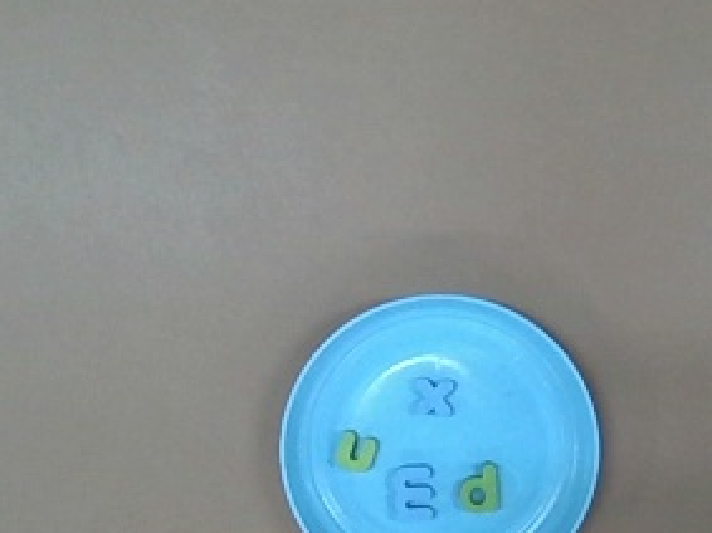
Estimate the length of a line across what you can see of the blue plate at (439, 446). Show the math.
Physical size ≈ 19.9 cm
Opposite edges: (280, 450), (597, 450)
Size in the image = 597 - 280 = 317 px
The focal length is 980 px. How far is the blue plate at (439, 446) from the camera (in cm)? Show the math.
Distance from the camera = focal length * physical size / size in the image = 980 * 19.9 / 317 = 61.5 cm
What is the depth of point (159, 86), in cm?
60.4
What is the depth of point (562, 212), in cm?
61.9
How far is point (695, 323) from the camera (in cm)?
62.9
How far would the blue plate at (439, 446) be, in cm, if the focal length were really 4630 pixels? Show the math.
Distance from the camera = focal length * physical size / size in the image = 4630 * 19.9 / 317 = 290.7 cm
